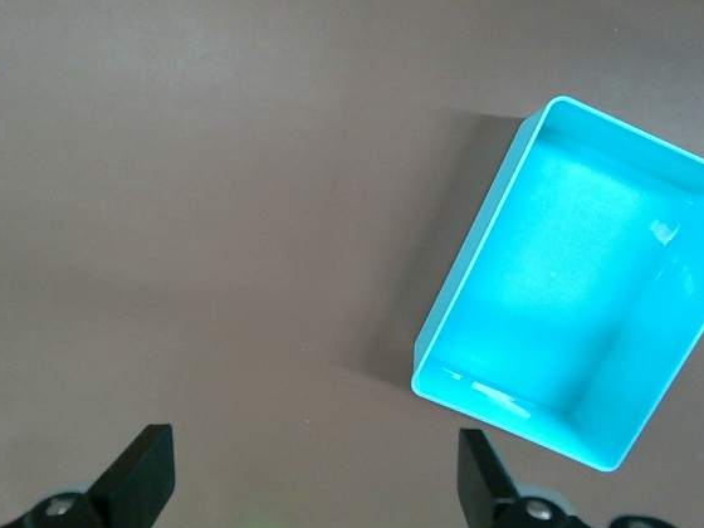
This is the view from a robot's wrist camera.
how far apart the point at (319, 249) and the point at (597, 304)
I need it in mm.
338 millimetres
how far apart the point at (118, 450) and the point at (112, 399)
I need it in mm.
74 millimetres
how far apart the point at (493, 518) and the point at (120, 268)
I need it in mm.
576 millimetres
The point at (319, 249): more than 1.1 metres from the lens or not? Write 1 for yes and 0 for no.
0
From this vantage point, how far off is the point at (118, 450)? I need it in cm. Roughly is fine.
64 centimetres
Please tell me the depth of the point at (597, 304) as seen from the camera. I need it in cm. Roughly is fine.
58 centimetres
